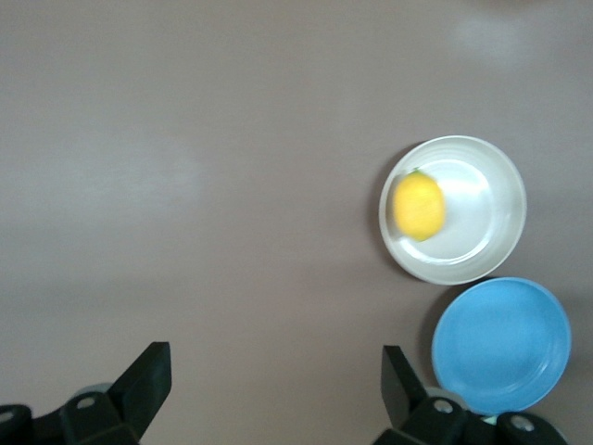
Operator: How does the arm need to move the fingertips, in the gripper frame, to reach the lemon at pixel (419,199)?
Robot: Go 15.4cm right, 7.1cm up and 27.5cm forward.
